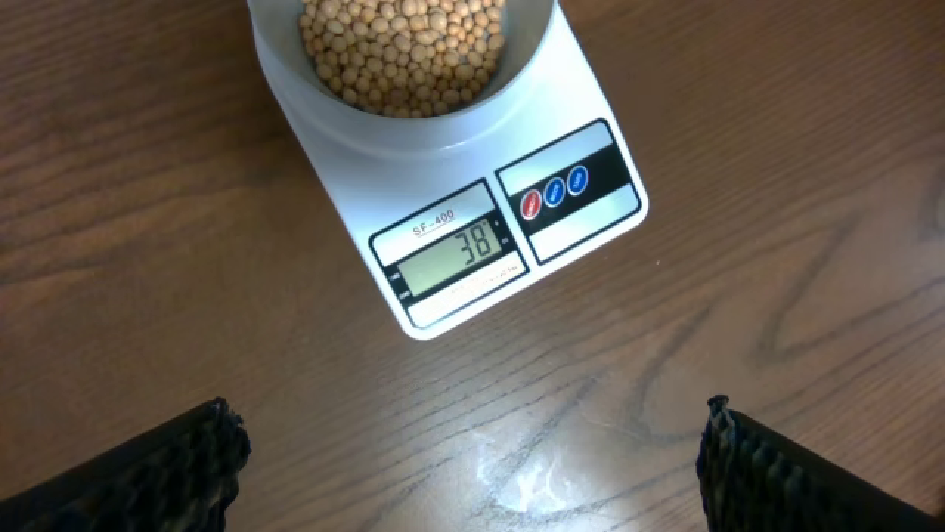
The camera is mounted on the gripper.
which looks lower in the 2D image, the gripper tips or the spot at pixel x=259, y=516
The spot at pixel x=259, y=516 is lower in the 2D image.
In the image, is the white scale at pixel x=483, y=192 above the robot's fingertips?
Yes.
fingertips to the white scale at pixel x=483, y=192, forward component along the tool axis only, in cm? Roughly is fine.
That'd be 17 centimetres.
